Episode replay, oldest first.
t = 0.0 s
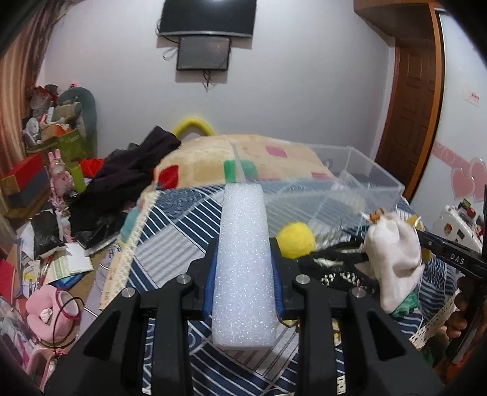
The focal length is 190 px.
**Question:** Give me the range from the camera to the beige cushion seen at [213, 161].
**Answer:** Approximately 58.6 centimetres.

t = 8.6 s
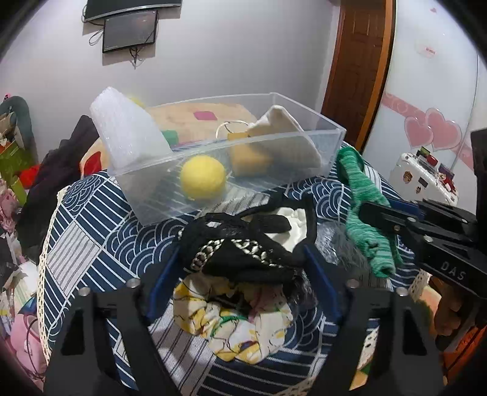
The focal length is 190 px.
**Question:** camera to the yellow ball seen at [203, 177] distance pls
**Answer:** Approximately 16.1 centimetres.

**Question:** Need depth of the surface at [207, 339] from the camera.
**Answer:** Approximately 10.0 centimetres.

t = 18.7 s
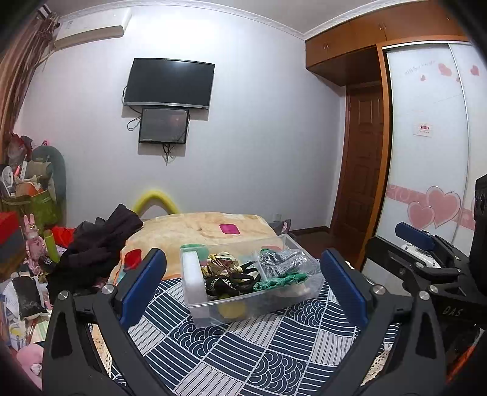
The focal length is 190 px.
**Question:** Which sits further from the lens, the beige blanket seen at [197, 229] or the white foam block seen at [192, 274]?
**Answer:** The beige blanket.

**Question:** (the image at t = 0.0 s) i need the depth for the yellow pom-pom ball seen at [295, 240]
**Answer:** Approximately 19.0 centimetres.

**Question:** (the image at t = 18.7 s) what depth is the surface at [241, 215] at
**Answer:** Approximately 106.2 centimetres.

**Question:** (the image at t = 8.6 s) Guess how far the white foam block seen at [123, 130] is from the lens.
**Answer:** Approximately 11.6 centimetres.

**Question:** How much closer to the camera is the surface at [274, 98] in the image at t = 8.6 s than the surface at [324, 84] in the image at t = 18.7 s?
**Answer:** 159.1 centimetres.

